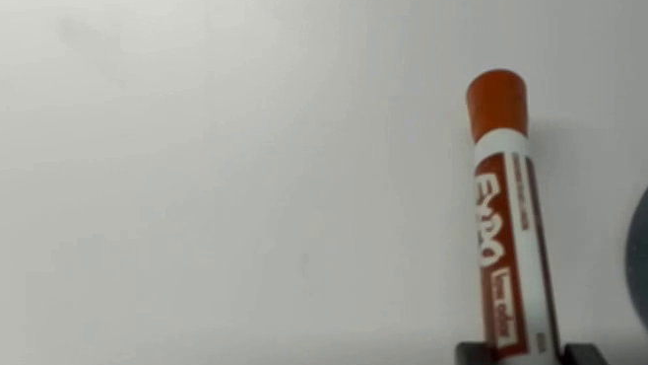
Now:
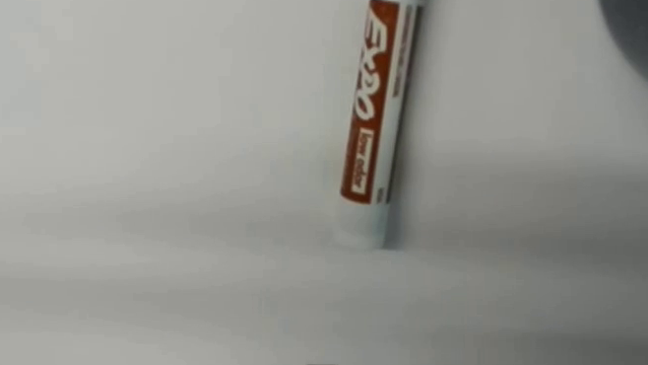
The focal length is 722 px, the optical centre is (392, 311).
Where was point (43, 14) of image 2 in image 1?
[168, 360]
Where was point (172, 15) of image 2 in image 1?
[279, 350]
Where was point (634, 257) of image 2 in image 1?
out of view
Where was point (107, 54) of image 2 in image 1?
out of view
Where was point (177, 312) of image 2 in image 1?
out of view
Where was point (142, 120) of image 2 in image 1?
out of view
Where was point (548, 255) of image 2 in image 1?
out of view
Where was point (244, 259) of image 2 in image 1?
out of view
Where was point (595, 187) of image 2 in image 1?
out of view
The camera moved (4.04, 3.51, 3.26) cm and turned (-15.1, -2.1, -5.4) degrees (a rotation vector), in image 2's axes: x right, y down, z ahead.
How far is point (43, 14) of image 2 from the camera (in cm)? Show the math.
Same point in image 1: (168, 360)
Lens distortion: small
Corrected for the turn = (168, 360) rotated by (15.1, 2.1, 5.4) degrees = (198, 148)
Disparity in x = 198 - 43 = 155 px
Pixels from centre = 198 - 392 = -194 px
Depth = (focal length * move right - pixels from centre * move ahead) / disparity = (722 * 4.04 - (-194) * 3.26) / 155 = (2916.88 - (-632.44)) / 155 = 3549.32 / 155 = 22.9 cm
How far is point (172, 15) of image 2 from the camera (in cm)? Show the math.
Same point in image 1: (279, 350)
Lens distortion: small
Corrected for the turn = (279, 350) rotated by (15.1, 2.1, 5.4) degrees = (310, 148)
Disparity in x = 310 - 172 = 138 px
Pixels from centre = 310 - 392 = -82 px
Depth = (focal length * move right - pixels from centre * move ahead) / disparity = (722 * 4.04 - (-82) * 3.26) / 138 = (2916.88 - (-267.32)) / 138 = 3184.2 / 138 = 23.1 cm
